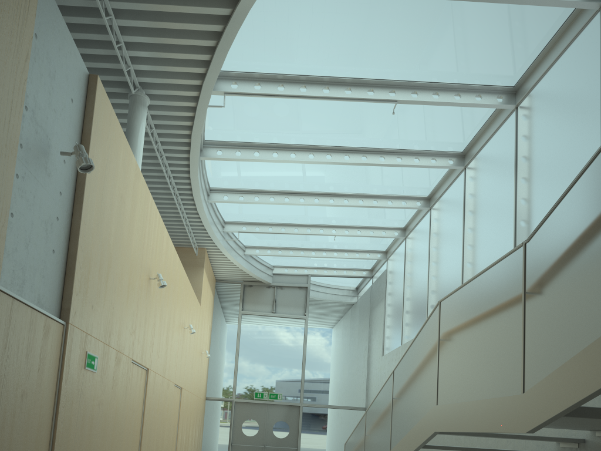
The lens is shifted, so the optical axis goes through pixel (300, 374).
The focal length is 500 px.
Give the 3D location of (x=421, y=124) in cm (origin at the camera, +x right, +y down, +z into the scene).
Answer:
(185, -383, 763)

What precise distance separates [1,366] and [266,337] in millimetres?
11944

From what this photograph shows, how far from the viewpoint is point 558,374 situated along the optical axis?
2776mm

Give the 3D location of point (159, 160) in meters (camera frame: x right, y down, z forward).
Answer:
(-2.07, -3.15, 7.32)

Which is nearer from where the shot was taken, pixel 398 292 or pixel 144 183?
pixel 144 183

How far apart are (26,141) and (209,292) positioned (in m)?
10.2

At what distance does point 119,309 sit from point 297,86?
12.8 ft

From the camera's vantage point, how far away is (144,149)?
24.5 feet

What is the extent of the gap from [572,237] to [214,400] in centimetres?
1243

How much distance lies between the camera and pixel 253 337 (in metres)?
14.8

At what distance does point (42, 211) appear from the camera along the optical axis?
11.2 ft

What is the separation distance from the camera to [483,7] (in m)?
5.42

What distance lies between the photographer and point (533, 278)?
3.14 meters

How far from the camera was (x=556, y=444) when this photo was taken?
534 centimetres

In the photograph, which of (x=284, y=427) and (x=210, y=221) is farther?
(x=284, y=427)

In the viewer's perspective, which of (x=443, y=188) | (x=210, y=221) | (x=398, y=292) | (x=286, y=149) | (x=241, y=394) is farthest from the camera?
(x=241, y=394)

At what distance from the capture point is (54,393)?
3.73m

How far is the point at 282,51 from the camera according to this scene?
606cm

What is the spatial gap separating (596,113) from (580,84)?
1.80 ft

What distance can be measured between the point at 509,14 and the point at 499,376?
458 cm

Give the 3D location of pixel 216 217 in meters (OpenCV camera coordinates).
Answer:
(-1.83, -3.42, 10.85)

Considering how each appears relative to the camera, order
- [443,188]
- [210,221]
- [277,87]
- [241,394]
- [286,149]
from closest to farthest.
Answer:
1. [277,87]
2. [286,149]
3. [443,188]
4. [210,221]
5. [241,394]

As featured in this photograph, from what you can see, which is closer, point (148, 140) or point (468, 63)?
point (468, 63)
